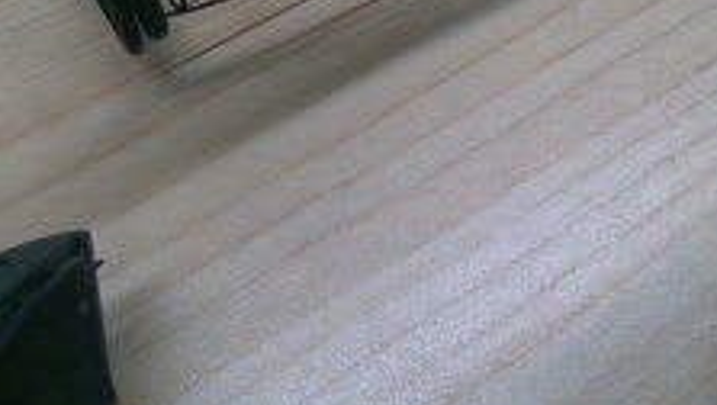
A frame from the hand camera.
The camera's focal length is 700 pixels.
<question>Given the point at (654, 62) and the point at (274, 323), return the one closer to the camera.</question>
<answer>the point at (274, 323)</answer>
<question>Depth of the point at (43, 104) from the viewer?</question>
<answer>12.5 centimetres</answer>
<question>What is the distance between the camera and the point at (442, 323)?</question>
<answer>10.6 centimetres</answer>
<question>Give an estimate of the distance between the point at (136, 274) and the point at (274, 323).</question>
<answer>2.4 centimetres</answer>
